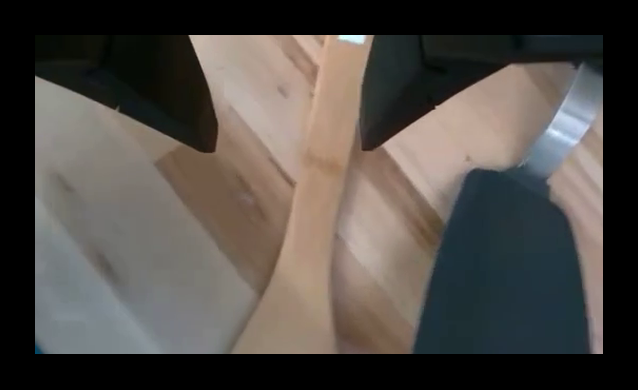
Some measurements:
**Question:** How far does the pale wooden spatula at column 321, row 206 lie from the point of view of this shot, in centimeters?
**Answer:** approx. 15.4 centimeters

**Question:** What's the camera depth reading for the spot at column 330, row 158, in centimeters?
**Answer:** approx. 15.7 centimeters

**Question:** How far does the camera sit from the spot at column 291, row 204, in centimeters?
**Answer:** approx. 15.3 centimeters

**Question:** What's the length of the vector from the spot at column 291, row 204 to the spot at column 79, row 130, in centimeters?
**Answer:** approx. 9.6 centimeters

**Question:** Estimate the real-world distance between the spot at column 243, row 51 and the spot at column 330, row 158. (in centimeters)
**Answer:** approx. 6.5 centimeters

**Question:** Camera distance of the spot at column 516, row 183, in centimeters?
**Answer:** approx. 16.2 centimeters

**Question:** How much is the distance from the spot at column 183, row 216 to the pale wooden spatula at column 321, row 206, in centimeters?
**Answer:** approx. 6.0 centimeters

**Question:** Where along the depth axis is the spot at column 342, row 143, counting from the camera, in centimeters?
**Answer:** approx. 15.9 centimeters

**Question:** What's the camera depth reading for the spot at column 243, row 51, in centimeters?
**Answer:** approx. 15.8 centimeters

